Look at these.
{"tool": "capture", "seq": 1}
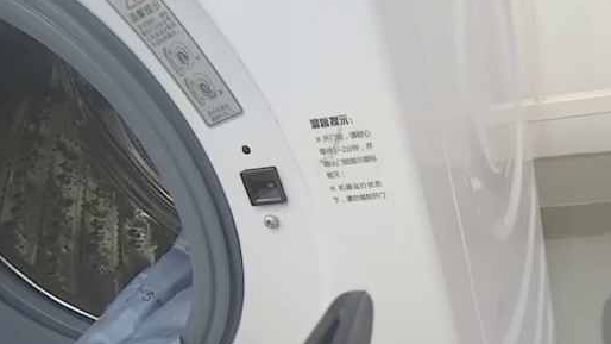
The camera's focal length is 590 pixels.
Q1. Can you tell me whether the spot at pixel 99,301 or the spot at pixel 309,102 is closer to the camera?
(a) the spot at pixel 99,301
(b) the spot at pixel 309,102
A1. b

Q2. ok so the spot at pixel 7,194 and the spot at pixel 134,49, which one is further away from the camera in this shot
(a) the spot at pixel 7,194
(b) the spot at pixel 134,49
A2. a

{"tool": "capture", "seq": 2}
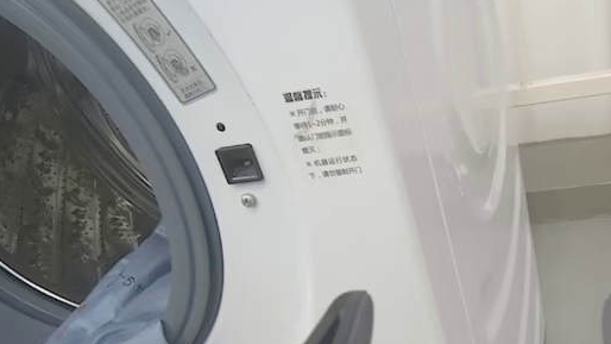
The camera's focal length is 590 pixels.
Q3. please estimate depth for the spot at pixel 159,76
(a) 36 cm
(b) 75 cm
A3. a

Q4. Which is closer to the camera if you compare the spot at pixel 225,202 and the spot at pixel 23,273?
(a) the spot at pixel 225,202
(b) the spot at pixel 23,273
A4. a

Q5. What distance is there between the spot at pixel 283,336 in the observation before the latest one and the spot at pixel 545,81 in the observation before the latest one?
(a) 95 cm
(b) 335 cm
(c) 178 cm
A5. a

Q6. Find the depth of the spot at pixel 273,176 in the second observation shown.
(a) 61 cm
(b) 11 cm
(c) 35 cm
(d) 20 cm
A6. c

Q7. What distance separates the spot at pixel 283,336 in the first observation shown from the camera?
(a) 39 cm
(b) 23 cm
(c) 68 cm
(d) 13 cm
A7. a

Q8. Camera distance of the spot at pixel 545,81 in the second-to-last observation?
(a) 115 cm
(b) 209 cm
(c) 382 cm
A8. a

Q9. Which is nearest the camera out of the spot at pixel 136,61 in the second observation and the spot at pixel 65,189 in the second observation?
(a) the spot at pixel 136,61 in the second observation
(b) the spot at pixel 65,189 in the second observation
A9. a

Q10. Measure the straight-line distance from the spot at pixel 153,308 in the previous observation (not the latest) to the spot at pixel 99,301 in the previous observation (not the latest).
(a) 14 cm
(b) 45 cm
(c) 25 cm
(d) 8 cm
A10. a

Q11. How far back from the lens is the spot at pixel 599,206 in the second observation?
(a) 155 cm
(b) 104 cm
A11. b

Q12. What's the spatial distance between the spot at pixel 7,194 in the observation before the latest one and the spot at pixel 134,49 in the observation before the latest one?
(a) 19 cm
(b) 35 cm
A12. b

